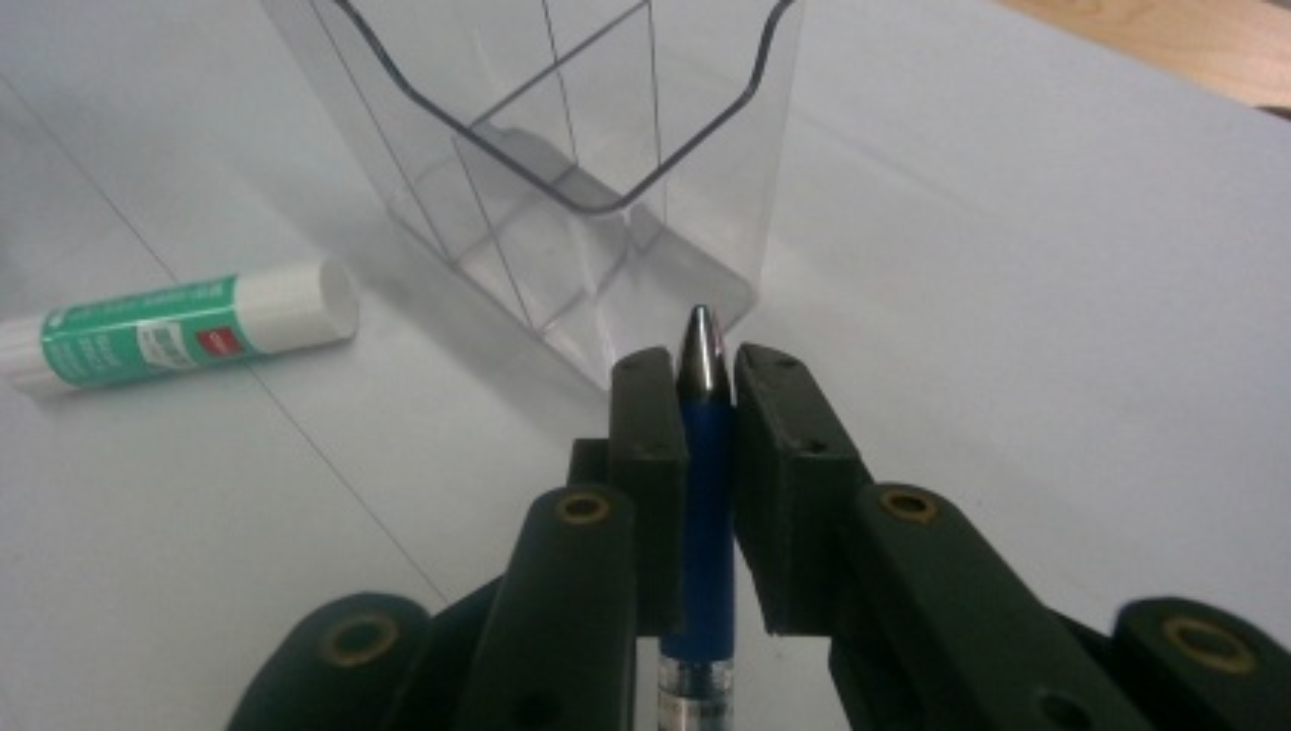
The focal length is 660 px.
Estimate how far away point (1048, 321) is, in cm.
19.7
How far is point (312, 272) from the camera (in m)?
0.193
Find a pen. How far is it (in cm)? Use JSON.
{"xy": [710, 406], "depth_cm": 9.4}
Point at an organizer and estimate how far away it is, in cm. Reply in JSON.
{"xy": [561, 126], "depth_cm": 15.5}
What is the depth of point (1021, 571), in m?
0.164
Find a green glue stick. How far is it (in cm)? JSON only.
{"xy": [229, 318], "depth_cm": 18.9}
